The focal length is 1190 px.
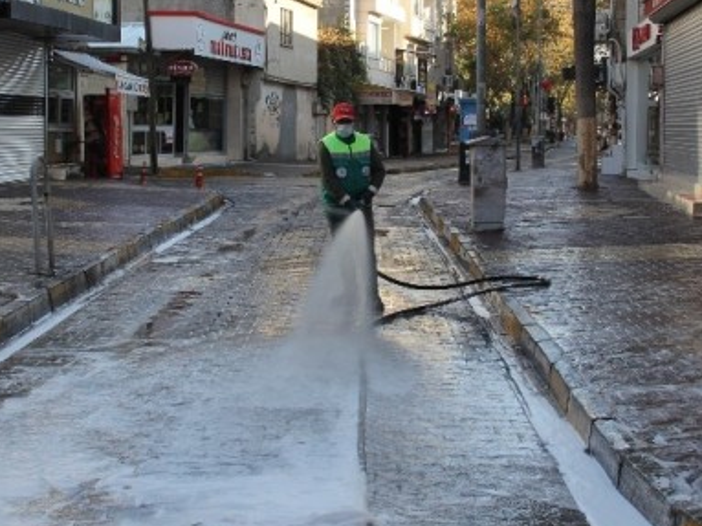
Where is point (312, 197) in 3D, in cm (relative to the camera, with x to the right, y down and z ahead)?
(-78, -134, 2415)

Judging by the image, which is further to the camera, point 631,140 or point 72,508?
point 631,140

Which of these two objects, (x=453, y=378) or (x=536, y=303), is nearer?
(x=453, y=378)

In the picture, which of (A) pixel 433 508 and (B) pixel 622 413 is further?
(B) pixel 622 413

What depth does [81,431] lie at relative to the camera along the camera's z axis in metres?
6.00

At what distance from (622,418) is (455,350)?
2.51 m

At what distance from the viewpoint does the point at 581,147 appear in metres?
23.9

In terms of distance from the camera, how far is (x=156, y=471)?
17.2ft

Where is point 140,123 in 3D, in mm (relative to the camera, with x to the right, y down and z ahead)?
(-6236, -4121, 35166)

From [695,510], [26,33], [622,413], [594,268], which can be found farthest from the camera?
[26,33]

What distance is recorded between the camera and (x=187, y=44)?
3448 cm

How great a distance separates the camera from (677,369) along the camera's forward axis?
6934 mm

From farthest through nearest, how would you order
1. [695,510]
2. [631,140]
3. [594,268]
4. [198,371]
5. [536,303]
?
[631,140] > [594,268] > [536,303] > [198,371] > [695,510]

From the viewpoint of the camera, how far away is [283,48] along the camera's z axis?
141 ft

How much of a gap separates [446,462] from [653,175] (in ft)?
75.5

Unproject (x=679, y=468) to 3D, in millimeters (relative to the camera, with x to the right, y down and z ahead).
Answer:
(1384, 864, 5084)

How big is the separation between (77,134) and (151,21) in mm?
5915

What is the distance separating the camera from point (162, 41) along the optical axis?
34629mm

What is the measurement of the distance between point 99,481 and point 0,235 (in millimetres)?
9314

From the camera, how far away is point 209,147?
3934 centimetres

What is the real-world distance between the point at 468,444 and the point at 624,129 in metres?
29.1

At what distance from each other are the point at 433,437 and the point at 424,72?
192 feet

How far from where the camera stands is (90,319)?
9428 mm
